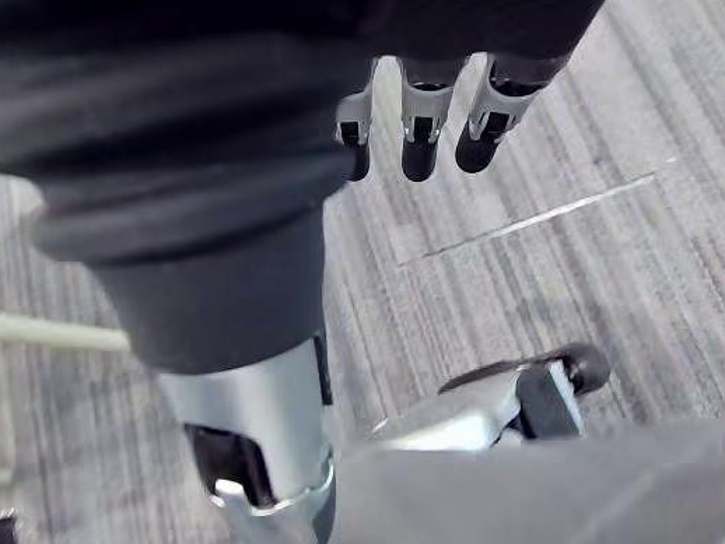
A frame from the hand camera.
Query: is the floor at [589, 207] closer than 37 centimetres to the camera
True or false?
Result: False.
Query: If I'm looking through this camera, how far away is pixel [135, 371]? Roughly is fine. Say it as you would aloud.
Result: Sixty-three centimetres.
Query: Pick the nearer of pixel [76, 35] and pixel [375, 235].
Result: Pixel [76, 35].
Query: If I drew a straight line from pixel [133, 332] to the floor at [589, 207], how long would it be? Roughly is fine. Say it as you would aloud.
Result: Fifty-nine centimetres.
